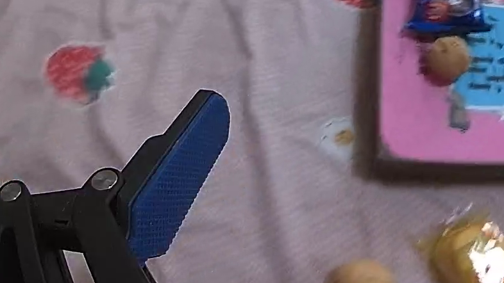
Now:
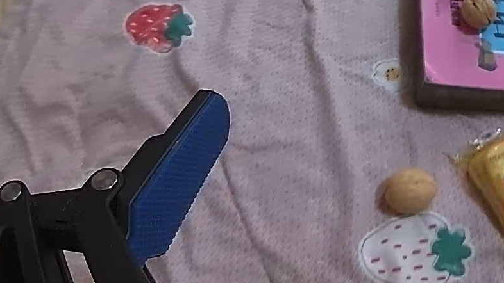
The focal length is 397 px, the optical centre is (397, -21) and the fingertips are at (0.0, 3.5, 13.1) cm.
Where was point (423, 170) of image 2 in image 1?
[378, 262]
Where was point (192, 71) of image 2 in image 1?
[111, 131]
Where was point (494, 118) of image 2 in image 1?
[466, 190]
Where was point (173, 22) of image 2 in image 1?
[93, 68]
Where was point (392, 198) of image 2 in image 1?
out of view
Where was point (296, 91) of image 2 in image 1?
[230, 160]
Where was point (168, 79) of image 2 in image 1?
[87, 140]
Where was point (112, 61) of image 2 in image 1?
[31, 112]
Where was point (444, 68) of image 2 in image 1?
[406, 129]
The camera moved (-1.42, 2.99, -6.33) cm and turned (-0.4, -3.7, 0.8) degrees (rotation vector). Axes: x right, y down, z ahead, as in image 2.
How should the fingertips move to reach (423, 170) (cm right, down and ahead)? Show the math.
Same point in image 1: (378, 262)
Lens distortion: too large to triangulate
Estimated depth: about 26.4 cm
Right of the camera: about 1.9 cm
Down from the camera: about 13.9 cm
From the fingertips = (right, down, depth) - fingertips = (1.9, 13.9, 26.4) - (0.0, 3.5, 13.1) = (1.9, 10.4, 13.3) cm
Between the fingers? no
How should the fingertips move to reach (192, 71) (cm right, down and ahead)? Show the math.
Same point in image 1: (111, 131)
Lens distortion: too large to triangulate
Estimated depth: about 27.2 cm
Right of the camera: about -15.9 cm
Down from the camera: about 7.1 cm
From the fingertips = (right, down, depth) - fingertips = (-15.9, 7.1, 27.2) - (0.0, 3.5, 13.1) = (-15.9, 3.6, 14.1) cm
Between the fingers? no
